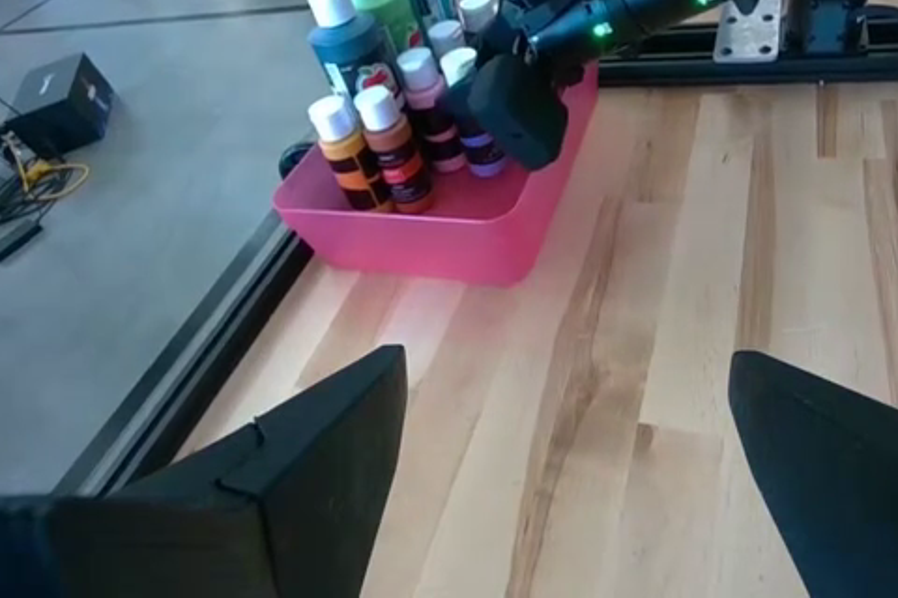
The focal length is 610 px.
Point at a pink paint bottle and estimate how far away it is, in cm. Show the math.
Location: (436, 129)
Edge pixels: (412, 48), (447, 173)
Size in pixels = sqrt((447 - 412)**2 + (173 - 48)**2) = 130 px
True size ~ 10.0 cm
Distance = focal length * true size / size in pixels = 610 * 10.0 / 130 = 46.9 cm
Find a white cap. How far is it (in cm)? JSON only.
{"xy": [332, 6], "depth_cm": 40.5}
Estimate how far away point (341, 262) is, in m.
0.45
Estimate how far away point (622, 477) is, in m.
0.30
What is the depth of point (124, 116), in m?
2.75
